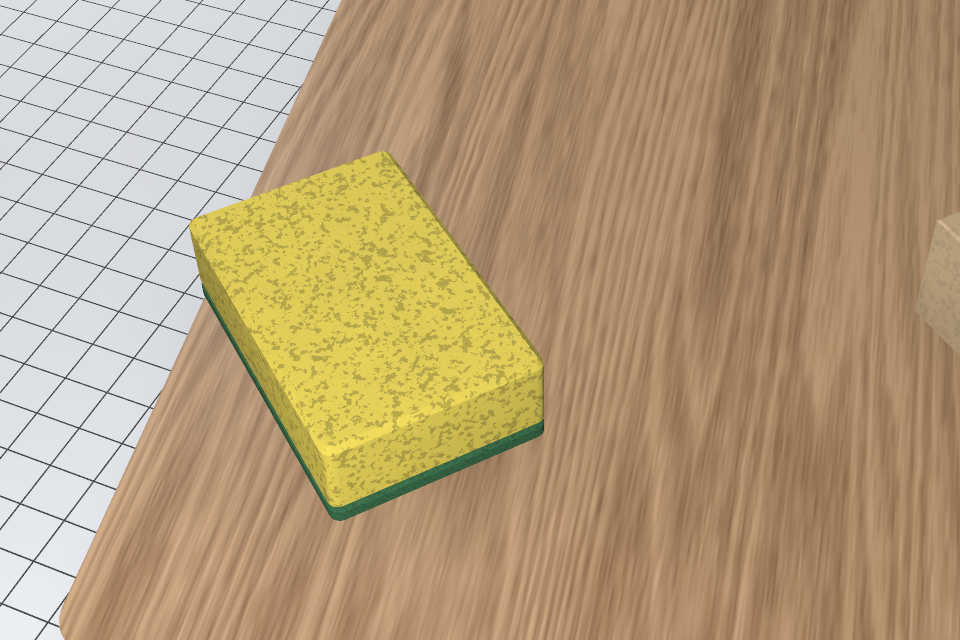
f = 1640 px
<question>What's the camera's distance to the sponge near (368, 333)? (Unit: centimeters) Just the number.</question>
<answer>50.7</answer>
<question>If I'm looking through this camera, how far away is the point at (301, 332)? (Unit: centimeters) Just the number.</question>
<answer>50.8</answer>
<question>What's the z-distance of the point at (937, 331) from the camera? (Unit: centimeters) Just the number.</question>
<answer>54.5</answer>
<question>For this image, determine the depth of the point at (736, 261). (Unit: centimeters) Just the number.</question>
<answer>57.3</answer>
<question>distance camera the point at (499, 248)
(Unit: centimeters) Just the number.</question>
<answer>58.0</answer>
